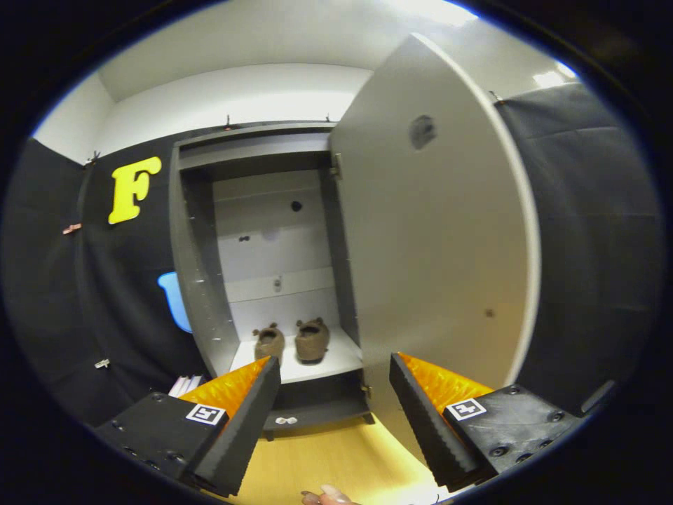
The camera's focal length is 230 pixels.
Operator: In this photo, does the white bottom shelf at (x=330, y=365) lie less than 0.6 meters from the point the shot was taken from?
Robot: yes
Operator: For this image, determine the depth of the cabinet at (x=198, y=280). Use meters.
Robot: 0.427
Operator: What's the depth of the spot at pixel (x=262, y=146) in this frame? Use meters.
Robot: 0.417
